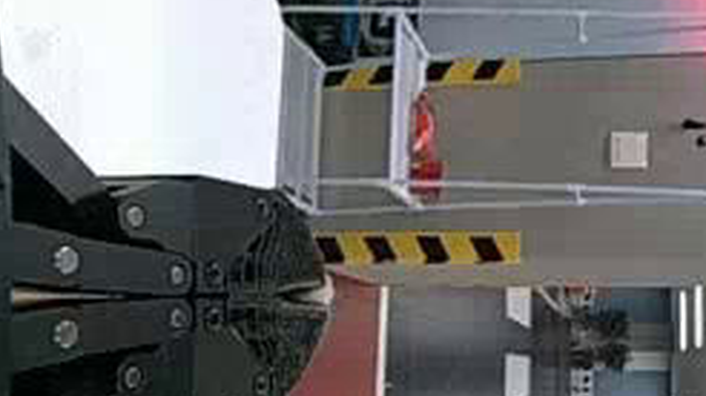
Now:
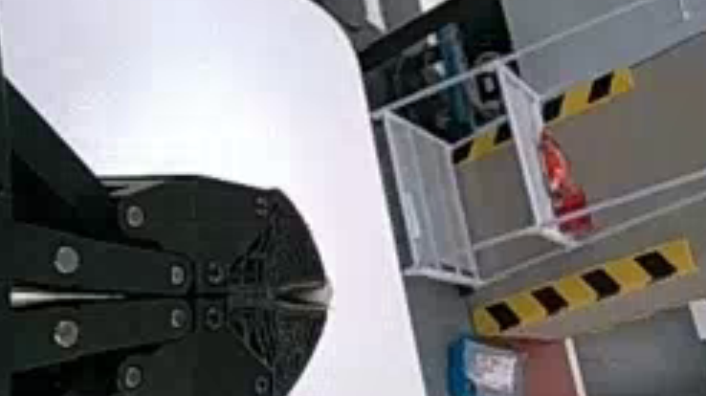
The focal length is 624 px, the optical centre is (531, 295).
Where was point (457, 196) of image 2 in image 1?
[318, 122]
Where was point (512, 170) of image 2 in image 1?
[381, 117]
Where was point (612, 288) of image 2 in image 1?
[441, 257]
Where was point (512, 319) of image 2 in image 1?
[337, 255]
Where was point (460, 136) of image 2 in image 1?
[338, 59]
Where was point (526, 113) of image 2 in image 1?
[412, 67]
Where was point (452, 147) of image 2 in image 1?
[326, 69]
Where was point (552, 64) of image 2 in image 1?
[451, 31]
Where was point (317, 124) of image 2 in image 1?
[234, 94]
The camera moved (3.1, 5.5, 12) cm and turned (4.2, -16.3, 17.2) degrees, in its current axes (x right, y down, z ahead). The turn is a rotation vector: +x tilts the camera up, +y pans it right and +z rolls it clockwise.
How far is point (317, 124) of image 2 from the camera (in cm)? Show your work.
Same point in image 1: (234, 94)
Lens distortion: small
With the camera's turn undone = (234, 94) rotated by (-4.2, 16.3, -17.2) degrees = (398, 220)
Shift in y = 220 − 124 = 96 px
Pixels from centre = 220 − 295 = -75 px
Depth = (focal length × move down − pixels from centre × move ahead) ÷ shift = (624 × 5.5 − (-75) × 12) ÷ 96 = (3432 − (-900)) ÷ 96 = 4332 ÷ 96 = 45.1 cm
